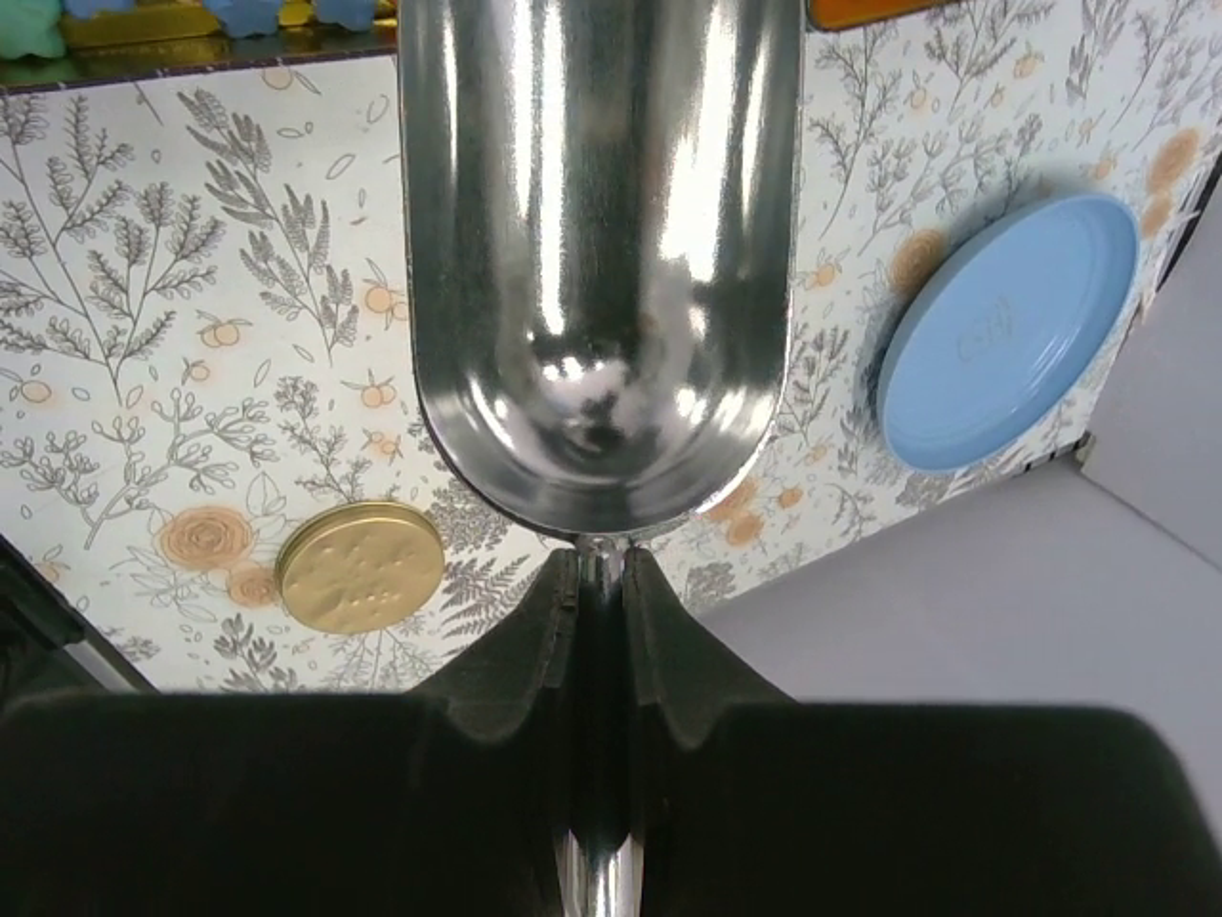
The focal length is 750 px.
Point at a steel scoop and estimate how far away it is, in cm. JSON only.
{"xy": [600, 144], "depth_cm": 11.5}
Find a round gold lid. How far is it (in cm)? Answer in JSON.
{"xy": [363, 564], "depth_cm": 38.2}
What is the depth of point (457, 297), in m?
0.122
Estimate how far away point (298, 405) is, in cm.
32.4
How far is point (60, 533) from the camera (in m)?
0.314
